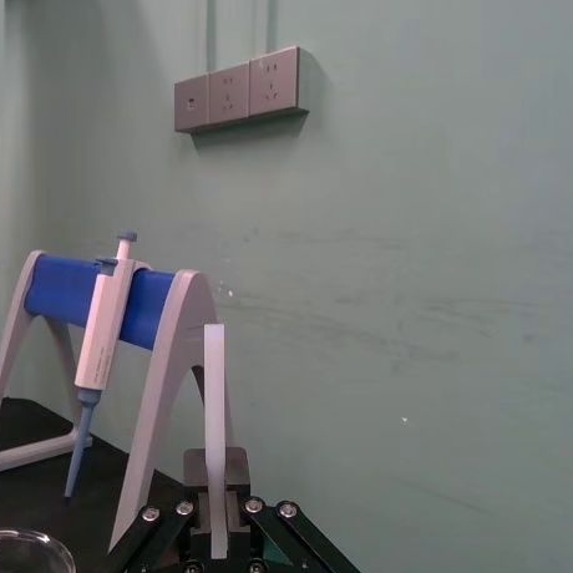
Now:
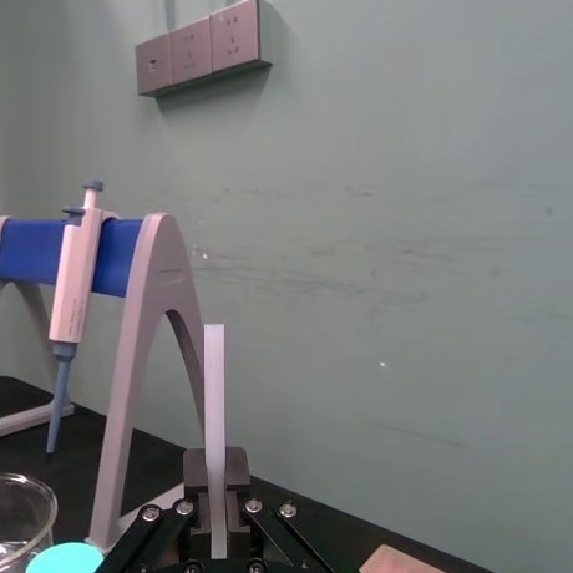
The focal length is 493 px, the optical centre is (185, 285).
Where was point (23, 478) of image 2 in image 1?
[45, 538]
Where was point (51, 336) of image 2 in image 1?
[77, 382]
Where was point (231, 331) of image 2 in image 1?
[252, 371]
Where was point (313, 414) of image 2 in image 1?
[331, 462]
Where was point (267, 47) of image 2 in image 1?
[305, 96]
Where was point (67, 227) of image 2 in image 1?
[100, 276]
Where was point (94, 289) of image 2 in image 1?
[121, 337]
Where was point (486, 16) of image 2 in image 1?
[528, 82]
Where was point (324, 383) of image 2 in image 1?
[344, 432]
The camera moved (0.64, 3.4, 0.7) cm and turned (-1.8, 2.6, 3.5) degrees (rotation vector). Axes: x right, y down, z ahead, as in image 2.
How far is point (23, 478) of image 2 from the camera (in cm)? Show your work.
In image 1: (45, 538)
Lens distortion: small
Without the rotation = (45, 538) rotated by (1.8, -2.6, -3.5) degrees = (38, 531)
Shift in y = 531 − 478 = 53 px
Pixels from centre = 531 − 285 = 246 px
Depth = (focal length × move down − pixels from centre × move ahead) ÷ shift = (493 × 3.4 − 246 × 0.7) ÷ 53 = (1676.2 − 172.2) ÷ 53 = 1504 ÷ 53 = 28.4 cm
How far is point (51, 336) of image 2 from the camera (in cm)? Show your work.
In image 1: (77, 382)
Lens distortion: small
Without the rotation = (77, 382) rotated by (1.8, -2.6, -3.5) degrees = (60, 374)
Shift in y = 374 − 336 = 38 px
Pixels from centre = 374 − 285 = 89 px
Depth = (focal length × move down − pixels from centre × move ahead) ÷ shift = (493 × 3.4 − 89 × 0.7) ÷ 38 = (1676.2 − 62.3) ÷ 38 = 1613.9 ÷ 38 = 42.5 cm
